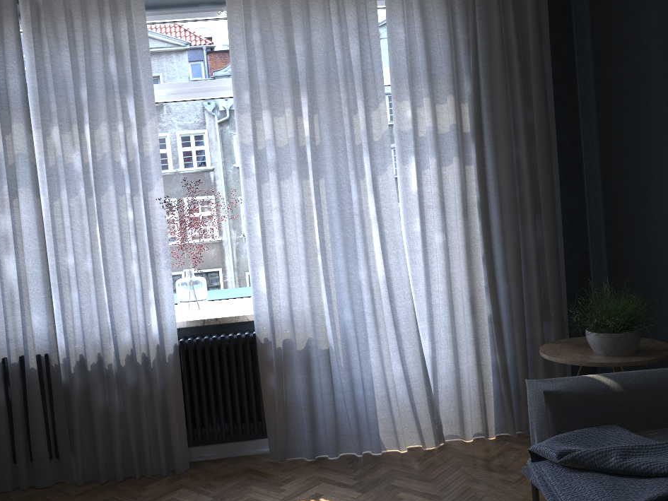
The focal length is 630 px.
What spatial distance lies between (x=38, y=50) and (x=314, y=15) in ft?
4.93

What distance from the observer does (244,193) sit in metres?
3.51

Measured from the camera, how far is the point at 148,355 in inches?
137

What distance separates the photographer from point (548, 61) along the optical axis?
3.63m

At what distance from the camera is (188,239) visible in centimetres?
387

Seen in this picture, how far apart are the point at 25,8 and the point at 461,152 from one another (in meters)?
2.51

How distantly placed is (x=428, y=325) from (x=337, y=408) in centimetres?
70

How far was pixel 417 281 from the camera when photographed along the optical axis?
359 cm

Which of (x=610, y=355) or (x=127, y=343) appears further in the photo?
(x=127, y=343)

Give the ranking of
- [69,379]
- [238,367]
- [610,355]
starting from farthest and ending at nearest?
[238,367] > [69,379] > [610,355]

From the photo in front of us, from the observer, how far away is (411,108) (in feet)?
11.7

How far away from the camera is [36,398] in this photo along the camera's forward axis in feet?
11.2

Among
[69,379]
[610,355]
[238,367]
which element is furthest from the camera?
[238,367]

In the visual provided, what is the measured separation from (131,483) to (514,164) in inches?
109

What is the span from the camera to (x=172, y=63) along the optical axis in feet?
12.6

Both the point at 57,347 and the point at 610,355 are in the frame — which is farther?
the point at 57,347

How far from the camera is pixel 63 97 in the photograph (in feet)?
11.1

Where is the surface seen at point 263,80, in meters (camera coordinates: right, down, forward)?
(-0.39, -0.95, 3.50)

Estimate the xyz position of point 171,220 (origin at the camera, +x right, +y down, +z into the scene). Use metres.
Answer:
(-1.00, -0.19, 3.86)

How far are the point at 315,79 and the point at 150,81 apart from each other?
914 millimetres

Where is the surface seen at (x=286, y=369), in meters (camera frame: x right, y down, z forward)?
(-0.27, 0.68, 3.56)

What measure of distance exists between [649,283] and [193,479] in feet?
8.65

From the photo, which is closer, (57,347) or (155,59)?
(57,347)
